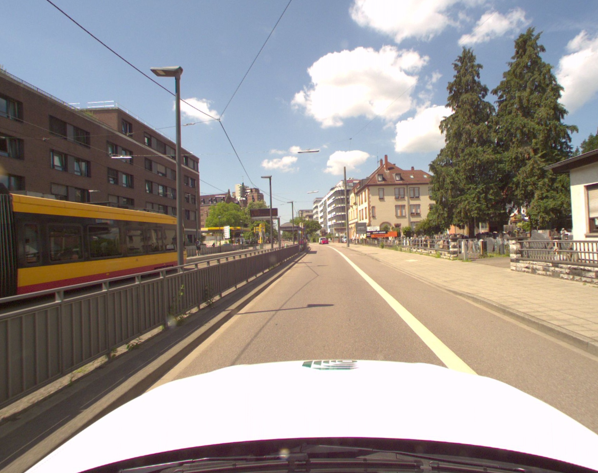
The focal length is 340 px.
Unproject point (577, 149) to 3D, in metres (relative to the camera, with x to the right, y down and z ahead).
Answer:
(19.32, -5.95, 21.75)

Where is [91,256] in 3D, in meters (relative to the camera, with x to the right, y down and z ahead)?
(-7.67, 0.71, 13.29)

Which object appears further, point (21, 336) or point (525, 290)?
point (525, 290)

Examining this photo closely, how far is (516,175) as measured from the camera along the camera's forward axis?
80.5ft

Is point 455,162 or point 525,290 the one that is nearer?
point 525,290

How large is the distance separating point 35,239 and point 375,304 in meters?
10.5

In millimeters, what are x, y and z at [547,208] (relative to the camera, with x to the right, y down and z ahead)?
(17304, -1913, 22035)

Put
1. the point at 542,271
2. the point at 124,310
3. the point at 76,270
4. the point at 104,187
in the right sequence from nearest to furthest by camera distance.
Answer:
the point at 124,310, the point at 542,271, the point at 76,270, the point at 104,187

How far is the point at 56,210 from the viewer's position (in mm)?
11736

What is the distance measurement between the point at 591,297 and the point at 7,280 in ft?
47.0

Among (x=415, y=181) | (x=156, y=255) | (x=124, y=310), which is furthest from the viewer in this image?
(x=415, y=181)

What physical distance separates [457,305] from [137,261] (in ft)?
46.7

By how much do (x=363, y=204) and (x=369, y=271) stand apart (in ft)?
185

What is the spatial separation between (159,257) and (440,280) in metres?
14.1

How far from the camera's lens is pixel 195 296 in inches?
274

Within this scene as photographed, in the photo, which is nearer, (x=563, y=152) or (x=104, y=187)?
(x=563, y=152)

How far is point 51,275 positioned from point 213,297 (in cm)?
724

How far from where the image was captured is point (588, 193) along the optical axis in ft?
33.0

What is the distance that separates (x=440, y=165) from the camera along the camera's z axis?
2728 cm

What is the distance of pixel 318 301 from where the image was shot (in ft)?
26.0

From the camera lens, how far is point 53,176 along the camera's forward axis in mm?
31043

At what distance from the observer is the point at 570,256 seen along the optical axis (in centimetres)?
866

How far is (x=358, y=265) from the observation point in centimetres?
1775
